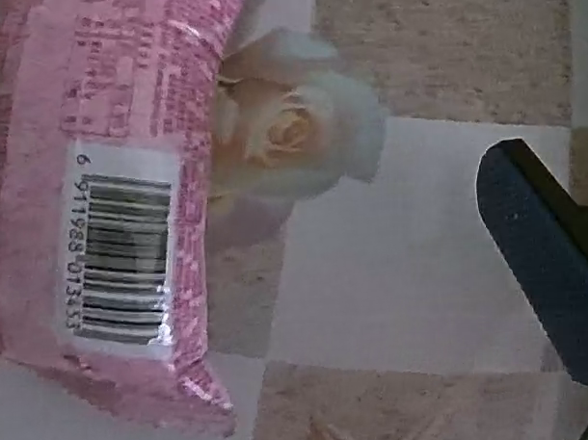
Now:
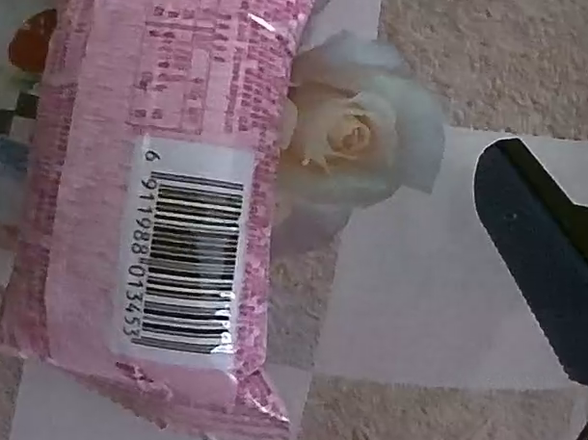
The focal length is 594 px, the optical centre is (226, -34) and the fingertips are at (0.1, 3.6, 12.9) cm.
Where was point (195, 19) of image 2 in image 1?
[120, 28]
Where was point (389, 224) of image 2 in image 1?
[334, 214]
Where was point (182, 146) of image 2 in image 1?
[111, 150]
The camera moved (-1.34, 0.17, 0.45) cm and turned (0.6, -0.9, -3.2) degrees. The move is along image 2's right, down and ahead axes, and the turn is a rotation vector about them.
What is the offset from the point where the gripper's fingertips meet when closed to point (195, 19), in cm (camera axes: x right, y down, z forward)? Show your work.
In image 1: (120, 28)
Lens distortion: small
Corrected for the turn = (120, 28) rotated by (-0.6, 0.9, 3.2) degrees = (126, 28)
Disparity in x = 126 - 195 = -69 px
Pixels from centre = 126 - 226 = -100 px
Depth = (focal length * move right - pixels from centre * move ahead) / disparity = (594 * (-1.34) - (-100) * 0.45) / (-69) = (-795.96 - (-45)) / (-69) = -750.96 / (-69) = 10.9 cm
Right of the camera = (x - centre x) * depth / focal length = (195 - 226) * 10.9 / 594 = -0.6 cm
Down from the camera = (y - centre y) * depth / focal length = (19 - (-34)) * 10.9 / 594 = 1.0 cm
Offset = (right, down, depth) - fingertips = (-0.6, 1.0, 10.9) - (0.1, 3.6, 12.9) = (-0.7, -2.6, -2.0) cm
Between the fingers? no
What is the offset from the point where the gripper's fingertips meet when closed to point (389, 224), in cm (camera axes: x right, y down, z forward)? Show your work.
In image 1: (334, 214)
Lens distortion: too large to triangulate
Depth: about 11.9 cm
Right of the camera: about 3.6 cm
Down from the camera: about 5.7 cm
Offset = (right, down, depth) - fingertips = (3.6, 5.7, 11.9) - (0.1, 3.6, 12.9) = (3.5, 2.1, -1.0) cm
Between the fingers? maybe
